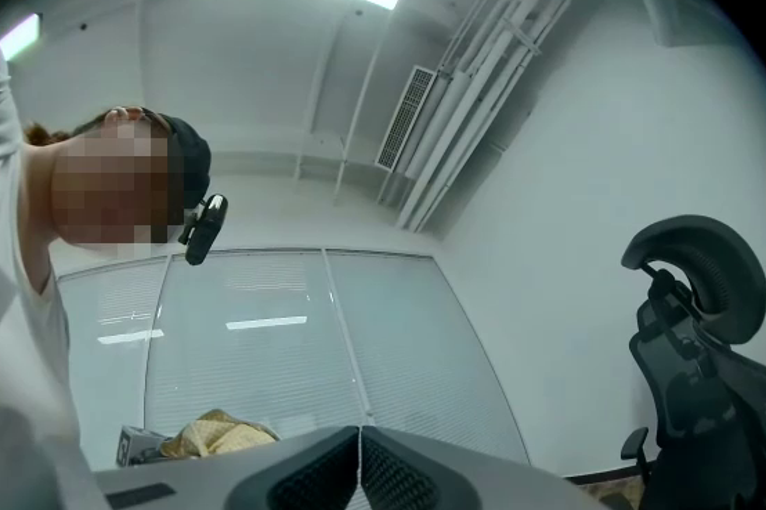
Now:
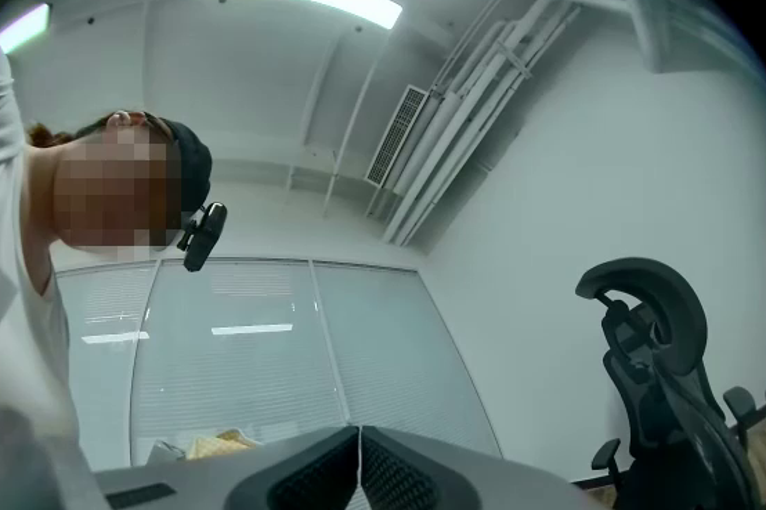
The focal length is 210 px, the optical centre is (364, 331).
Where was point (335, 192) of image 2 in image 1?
[345, 179]
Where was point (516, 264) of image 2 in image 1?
[536, 246]
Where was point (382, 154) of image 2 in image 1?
[392, 137]
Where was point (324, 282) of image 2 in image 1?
[338, 270]
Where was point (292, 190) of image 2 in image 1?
[301, 178]
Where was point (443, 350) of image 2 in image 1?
[463, 337]
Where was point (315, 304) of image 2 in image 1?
[331, 295]
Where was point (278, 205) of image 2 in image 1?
[288, 195]
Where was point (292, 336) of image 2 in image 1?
[307, 328]
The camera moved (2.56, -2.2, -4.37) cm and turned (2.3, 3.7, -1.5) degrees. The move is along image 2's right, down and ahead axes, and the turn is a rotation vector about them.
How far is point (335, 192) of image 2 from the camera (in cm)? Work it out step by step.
Match in image 1: (345, 179)
Lens distortion: too large to triangulate
Estimated depth ≈ 216.1 cm
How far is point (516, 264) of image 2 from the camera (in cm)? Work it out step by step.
Match in image 1: (536, 246)
Lens distortion: too large to triangulate
Estimated depth ≈ 136.2 cm
